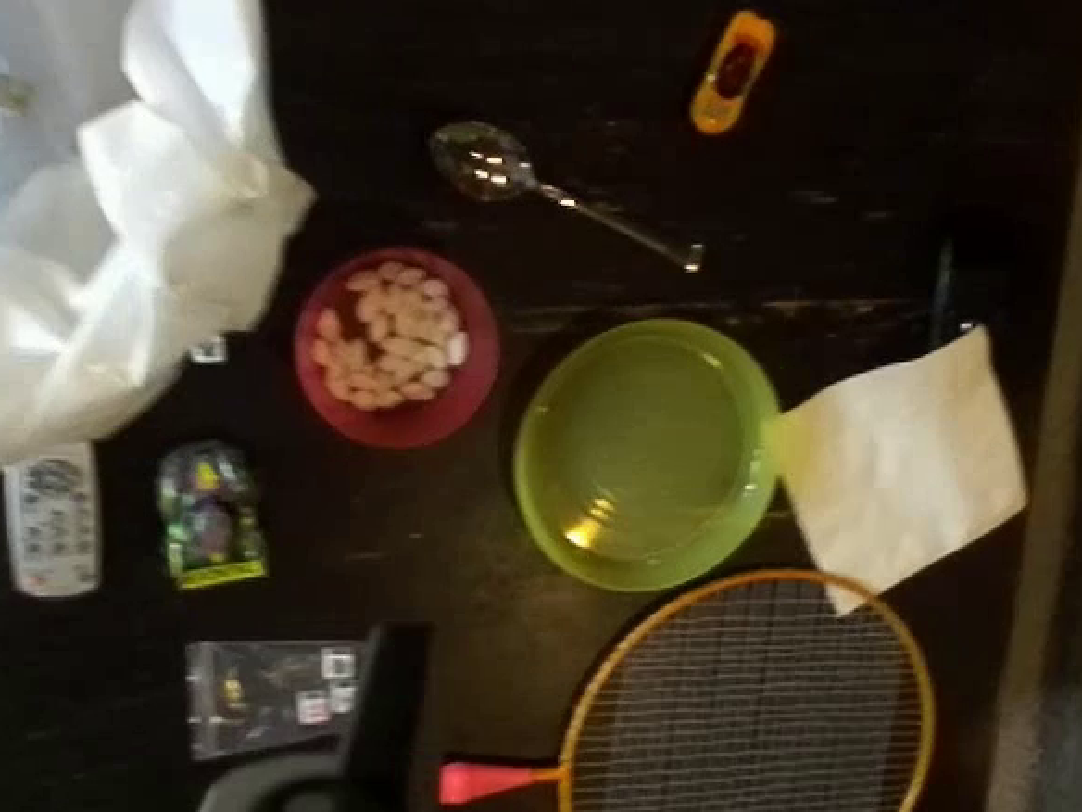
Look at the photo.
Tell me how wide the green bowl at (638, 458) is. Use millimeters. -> 183
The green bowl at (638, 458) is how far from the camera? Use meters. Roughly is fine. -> 0.93
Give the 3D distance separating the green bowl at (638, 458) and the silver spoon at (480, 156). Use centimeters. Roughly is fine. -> 23
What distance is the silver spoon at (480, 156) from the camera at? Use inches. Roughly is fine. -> 32
